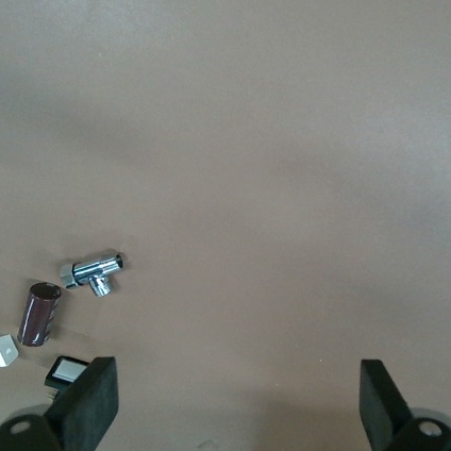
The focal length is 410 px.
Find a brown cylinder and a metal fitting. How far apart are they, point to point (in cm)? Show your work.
Brown cylinder: pixel (44, 295), depth ≈ 41.0 cm
Metal fitting: pixel (94, 271), depth ≈ 40.6 cm
Offset across the image ≈ 5.7 cm
Depth offset = 41.0 − 40.6 = 0.4 cm
Straight-line distance = √(offset across the image² + depth offset²) = √(5.7² + 0.4²) = 5.7 cm
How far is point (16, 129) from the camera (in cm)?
37.7
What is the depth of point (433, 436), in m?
0.10
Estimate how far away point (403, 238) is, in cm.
43.2
